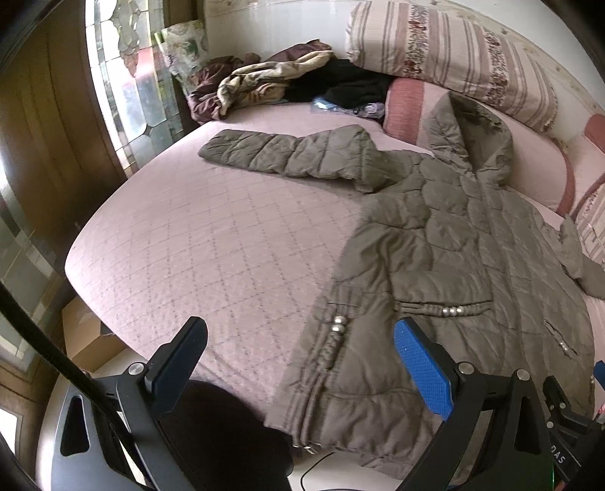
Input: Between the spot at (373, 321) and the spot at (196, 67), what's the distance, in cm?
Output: 109.0 centimetres
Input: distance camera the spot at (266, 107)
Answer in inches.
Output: 25.8 inches
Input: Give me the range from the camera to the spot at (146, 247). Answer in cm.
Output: 29.0 centimetres
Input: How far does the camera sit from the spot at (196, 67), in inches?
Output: 26.3 inches
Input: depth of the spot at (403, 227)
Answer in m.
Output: 0.276 metres
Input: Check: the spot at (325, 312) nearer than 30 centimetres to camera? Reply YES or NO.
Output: YES
